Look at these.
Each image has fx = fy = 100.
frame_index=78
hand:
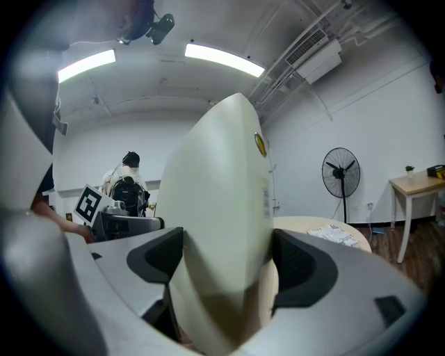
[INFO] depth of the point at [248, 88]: 1.91 m
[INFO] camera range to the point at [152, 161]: 1.75 m
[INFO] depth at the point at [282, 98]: 2.01 m
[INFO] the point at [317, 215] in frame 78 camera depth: 1.67 m
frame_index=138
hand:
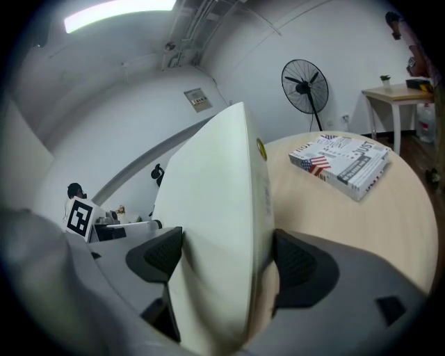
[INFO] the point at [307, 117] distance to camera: 1.31 m
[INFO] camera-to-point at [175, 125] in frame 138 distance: 1.64 m
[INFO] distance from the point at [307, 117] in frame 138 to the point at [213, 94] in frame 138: 1.98 m
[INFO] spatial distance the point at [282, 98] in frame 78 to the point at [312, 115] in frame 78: 0.90 m
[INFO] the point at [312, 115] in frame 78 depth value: 1.55 m
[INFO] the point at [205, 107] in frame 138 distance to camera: 1.94 m
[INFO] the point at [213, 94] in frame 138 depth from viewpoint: 2.02 m
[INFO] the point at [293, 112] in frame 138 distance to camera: 1.43 m
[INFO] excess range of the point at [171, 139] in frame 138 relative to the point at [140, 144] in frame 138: 0.33 m
